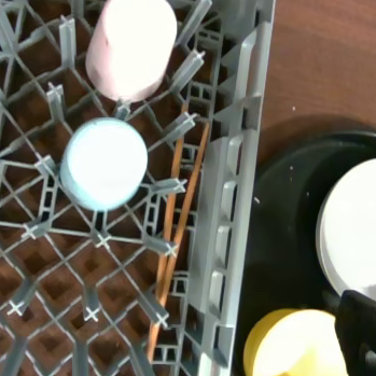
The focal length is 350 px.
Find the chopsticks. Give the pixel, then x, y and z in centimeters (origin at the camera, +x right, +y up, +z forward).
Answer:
[183,223], at (-0.5, -3.5, 34.9)

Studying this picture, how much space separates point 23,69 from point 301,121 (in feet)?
1.02

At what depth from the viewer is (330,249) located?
42.0 centimetres

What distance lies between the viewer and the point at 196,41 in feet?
1.23

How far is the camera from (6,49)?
0.31 meters

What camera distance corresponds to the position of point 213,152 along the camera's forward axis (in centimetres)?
34.9

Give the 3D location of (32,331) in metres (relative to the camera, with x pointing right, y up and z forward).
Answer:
(-0.146, -0.135, 0.319)

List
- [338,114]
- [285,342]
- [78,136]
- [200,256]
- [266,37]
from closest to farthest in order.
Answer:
[78,136]
[266,37]
[200,256]
[285,342]
[338,114]

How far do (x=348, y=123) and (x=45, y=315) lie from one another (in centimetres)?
41.1

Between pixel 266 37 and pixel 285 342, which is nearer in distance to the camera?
pixel 266 37

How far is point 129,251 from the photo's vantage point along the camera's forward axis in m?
0.35

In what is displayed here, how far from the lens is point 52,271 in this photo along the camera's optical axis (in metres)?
0.33

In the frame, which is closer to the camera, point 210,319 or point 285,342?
point 210,319

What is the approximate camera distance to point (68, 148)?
0.24 metres

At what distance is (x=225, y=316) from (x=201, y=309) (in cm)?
4.7

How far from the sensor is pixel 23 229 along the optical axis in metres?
0.32

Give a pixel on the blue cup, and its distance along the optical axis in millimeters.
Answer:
[104, 164], 244 millimeters

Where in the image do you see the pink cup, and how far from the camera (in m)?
(133,38), 0.256 m

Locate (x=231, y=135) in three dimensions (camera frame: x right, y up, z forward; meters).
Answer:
(0.039, 0.048, 0.321)

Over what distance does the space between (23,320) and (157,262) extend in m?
0.14
